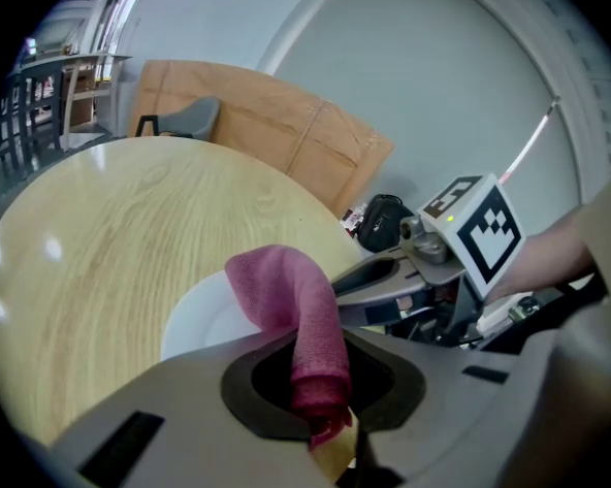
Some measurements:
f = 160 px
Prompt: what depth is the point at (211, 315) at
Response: About 110 mm

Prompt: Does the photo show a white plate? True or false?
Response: True

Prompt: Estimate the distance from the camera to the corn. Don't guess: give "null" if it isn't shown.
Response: null

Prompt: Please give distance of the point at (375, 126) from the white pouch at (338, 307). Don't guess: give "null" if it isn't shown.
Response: null

